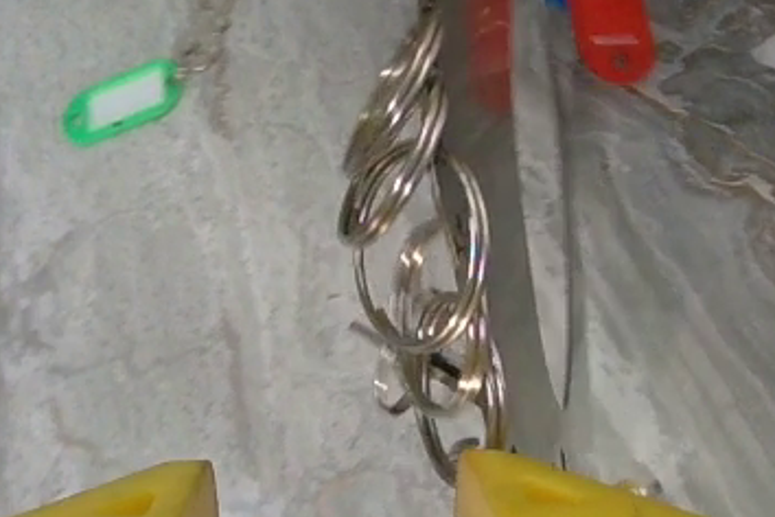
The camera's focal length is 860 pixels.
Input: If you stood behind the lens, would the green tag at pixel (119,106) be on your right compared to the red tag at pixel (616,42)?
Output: No
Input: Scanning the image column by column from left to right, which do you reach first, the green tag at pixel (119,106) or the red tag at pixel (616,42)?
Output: The green tag
